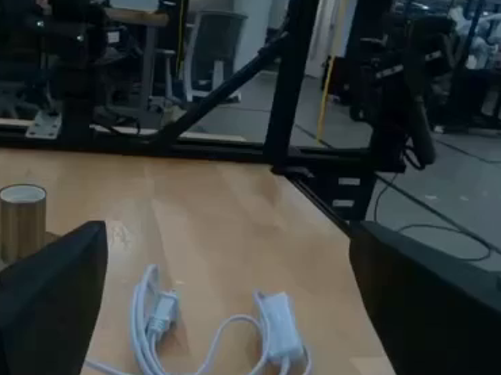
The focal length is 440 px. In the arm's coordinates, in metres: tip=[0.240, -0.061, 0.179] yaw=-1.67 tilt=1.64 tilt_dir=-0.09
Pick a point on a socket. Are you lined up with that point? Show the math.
Socket: pixel (19, 229)
Going straight down, the gripper lands: below the picture
Offset right in the picture ≈ -0.148 m
Offset up in the picture ≈ 0.270 m
Picture right, in the arm's axes = (cos(yaw), sin(yaw)) = (cos(-1.67), sin(-1.67)) = (-0.099, -0.995)
Picture up, in the arm's axes = (-sin(yaw), cos(yaw)) = (0.995, -0.099)
Move = offset right * picture right + offset up * picture up = -0.148 * (-0.099, -0.995) + 0.270 * (0.995, -0.099) = (0.283, 0.121) m
New position = tip + move = (0.240, -0.061) + (0.283, 0.121) = (0.523, 0.060) m
Length of the move = sqrt(0.283^2 + 0.121^2) = 0.308 m
Lined up (within 0.02 m)? 0.308 >= 0.02, so no
